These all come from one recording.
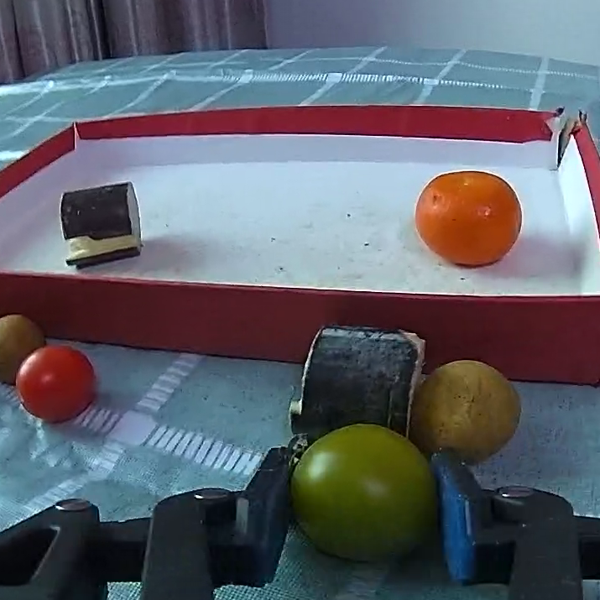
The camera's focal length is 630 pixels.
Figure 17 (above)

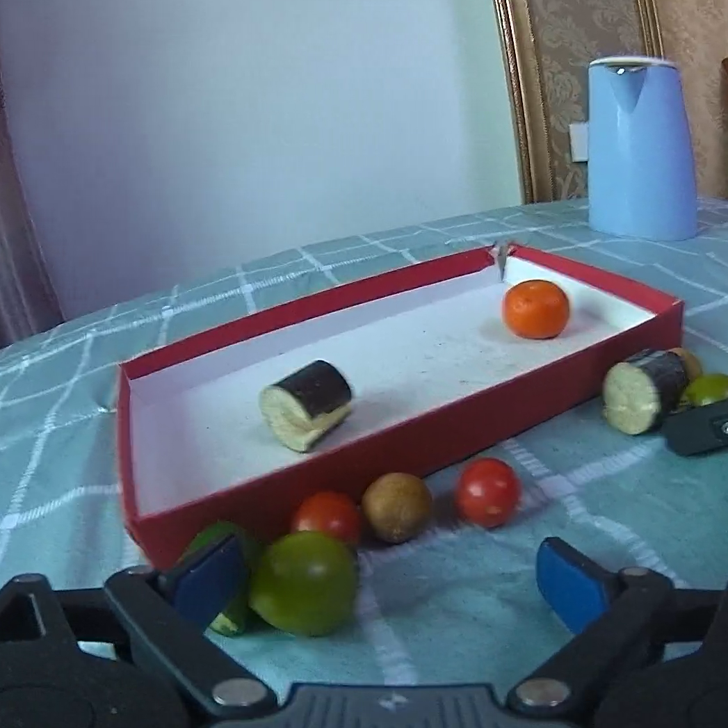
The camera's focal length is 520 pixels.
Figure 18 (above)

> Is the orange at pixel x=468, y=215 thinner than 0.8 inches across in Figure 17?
No
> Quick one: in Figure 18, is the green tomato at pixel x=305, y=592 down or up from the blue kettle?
Down
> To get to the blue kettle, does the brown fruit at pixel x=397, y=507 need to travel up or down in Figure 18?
Up
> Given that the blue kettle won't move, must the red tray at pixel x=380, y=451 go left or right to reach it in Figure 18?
Right
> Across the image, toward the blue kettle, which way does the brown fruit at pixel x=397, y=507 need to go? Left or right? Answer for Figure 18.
Right
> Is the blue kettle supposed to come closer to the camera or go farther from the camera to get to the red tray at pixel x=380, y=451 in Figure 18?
Closer
